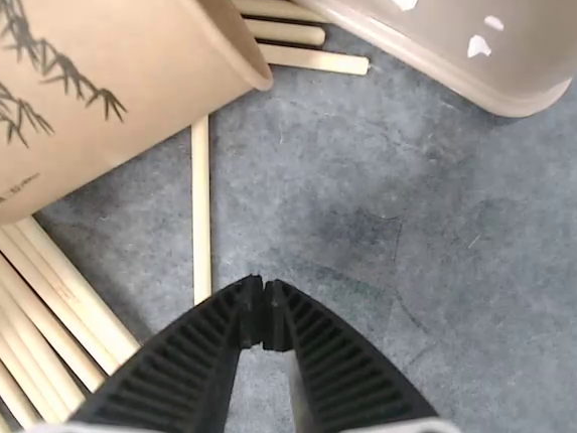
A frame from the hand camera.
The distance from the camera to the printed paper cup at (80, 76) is 0.100 meters.
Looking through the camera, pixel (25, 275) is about 0.163 meters away.
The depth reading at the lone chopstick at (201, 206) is 0.157 meters.
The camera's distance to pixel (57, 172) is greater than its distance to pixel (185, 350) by 0.022 meters.
